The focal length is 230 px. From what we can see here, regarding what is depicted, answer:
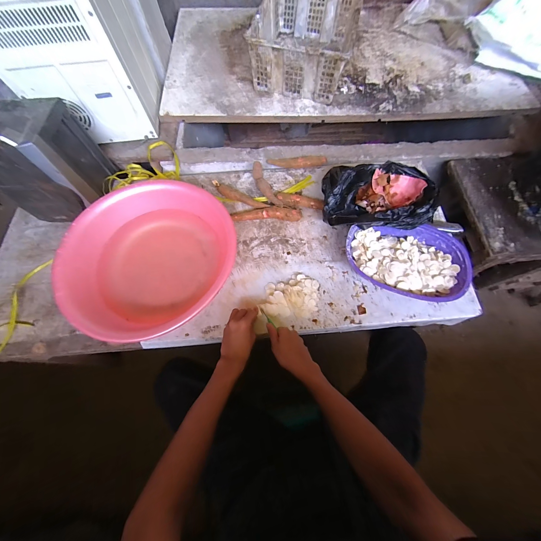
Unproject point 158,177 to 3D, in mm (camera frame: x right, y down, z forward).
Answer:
(-378, -312, 778)

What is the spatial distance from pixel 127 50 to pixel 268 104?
0.448m

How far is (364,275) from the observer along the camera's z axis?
57.6 centimetres

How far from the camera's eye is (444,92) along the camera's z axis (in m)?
0.901

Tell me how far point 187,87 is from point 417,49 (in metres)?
1.006

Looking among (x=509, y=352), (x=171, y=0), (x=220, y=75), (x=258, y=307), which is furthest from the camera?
(x=509, y=352)

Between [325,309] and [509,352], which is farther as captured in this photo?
[509,352]

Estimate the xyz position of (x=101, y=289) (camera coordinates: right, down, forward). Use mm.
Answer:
(-431, 49, 590)

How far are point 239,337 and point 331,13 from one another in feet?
4.336

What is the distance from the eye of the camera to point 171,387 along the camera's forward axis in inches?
25.02

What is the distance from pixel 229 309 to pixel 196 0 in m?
1.503

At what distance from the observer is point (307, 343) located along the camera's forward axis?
3.884ft

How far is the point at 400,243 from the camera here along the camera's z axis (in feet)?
2.078

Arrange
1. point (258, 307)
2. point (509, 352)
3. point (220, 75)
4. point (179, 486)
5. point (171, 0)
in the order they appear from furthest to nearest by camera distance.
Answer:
1. point (509, 352)
2. point (171, 0)
3. point (220, 75)
4. point (258, 307)
5. point (179, 486)

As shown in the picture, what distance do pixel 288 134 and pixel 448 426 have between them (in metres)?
1.926

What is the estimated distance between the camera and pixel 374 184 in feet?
2.072

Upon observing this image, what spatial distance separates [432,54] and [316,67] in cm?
64.3

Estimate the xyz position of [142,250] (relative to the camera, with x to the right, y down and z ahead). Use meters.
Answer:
(-0.369, -0.056, 0.665)

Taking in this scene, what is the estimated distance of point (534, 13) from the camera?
0.798 metres

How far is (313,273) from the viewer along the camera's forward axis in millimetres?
646

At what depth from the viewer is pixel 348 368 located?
105.7 centimetres

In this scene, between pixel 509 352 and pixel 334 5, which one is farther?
pixel 509 352
